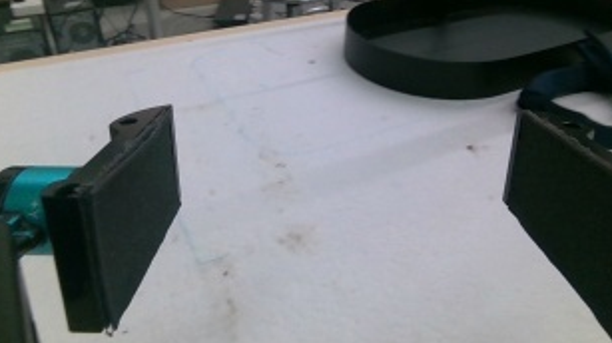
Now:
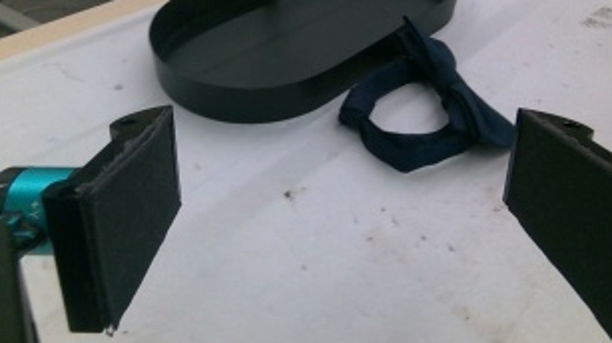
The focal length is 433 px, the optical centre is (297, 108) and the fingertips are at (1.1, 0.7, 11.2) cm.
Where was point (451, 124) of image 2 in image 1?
out of view
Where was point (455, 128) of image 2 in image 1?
out of view
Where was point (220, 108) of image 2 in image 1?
[403, 81]
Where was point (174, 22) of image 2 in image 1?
[366, 20]
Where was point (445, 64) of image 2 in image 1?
out of view
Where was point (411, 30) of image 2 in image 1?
[593, 43]
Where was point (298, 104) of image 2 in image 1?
[473, 90]
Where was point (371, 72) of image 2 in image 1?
[550, 71]
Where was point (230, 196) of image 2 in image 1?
[417, 140]
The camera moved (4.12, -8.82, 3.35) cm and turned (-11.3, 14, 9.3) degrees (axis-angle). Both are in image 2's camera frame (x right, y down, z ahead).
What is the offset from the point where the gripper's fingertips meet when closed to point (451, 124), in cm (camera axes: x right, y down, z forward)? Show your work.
Same point in image 1: out of view, so can't triangulate
Estimated depth: about 25.4 cm
Right of the camera = (x - centre x) * depth / focal length = (451 - 297) * 25.4 / 433 = 9.0 cm
Down from the camera = (y - centre y) * depth / focal length = (124 - 108) * 25.4 / 433 = 0.9 cm
Offset = (right, down, depth) - fingertips = (9.0, 0.9, 25.4) - (1.1, 0.7, 11.2) = (7.9, 0.2, 14.2) cm
Between the fingers? no
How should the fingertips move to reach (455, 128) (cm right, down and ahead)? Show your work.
Same point in image 1: out of view, so can't triangulate
Estimated depth: about 24.9 cm
Right of the camera = (x - centre x) * depth / focal length = (455 - 297) * 24.9 / 433 = 9.1 cm
Down from the camera = (y - centre y) * depth / focal length = (128 - 108) * 24.9 / 433 = 1.2 cm
Offset = (right, down, depth) - fingertips = (9.1, 1.2, 24.9) - (1.1, 0.7, 11.2) = (8.0, 0.5, 13.7) cm
Between the fingers? no
